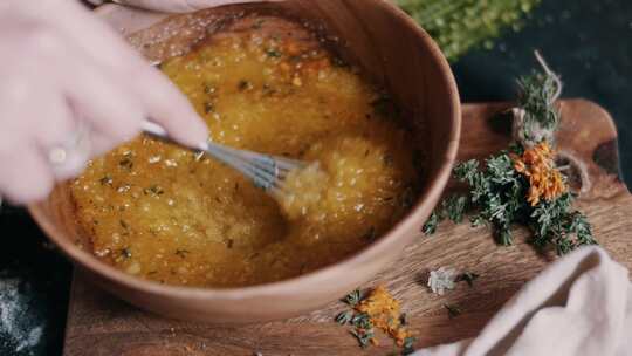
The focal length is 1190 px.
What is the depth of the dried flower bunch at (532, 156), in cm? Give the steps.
Opposite edges: (536, 49), (538, 252)
Actual size ≈ 10.7 cm
Size in pixels = sqrt((538 - 536)^2 + (252 - 49)^2) = 203 px
Distance from the camera = focal length * actual size / size in pixels = 1190 * 10.7 / 203 = 62.7 cm
